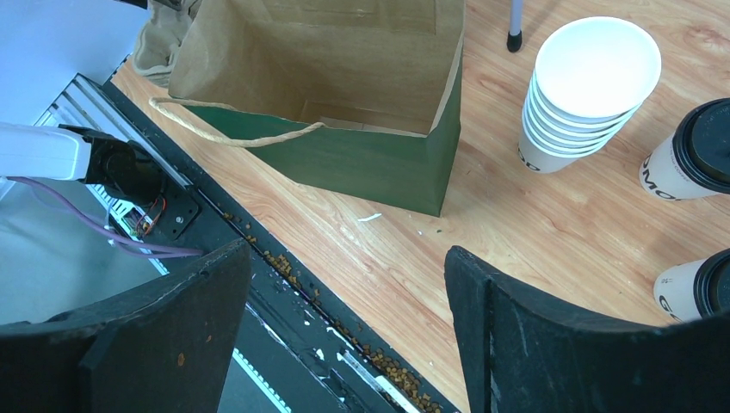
**Sideways distance, fingertips to the paper bag at (325, 77)?**
left 3.6 cm

**Determine if the end effector, advanced 70 cm along its pointing direction, would still be short of the paper bag at (325, 77). Write 1 for yes and 0 for no.**
0

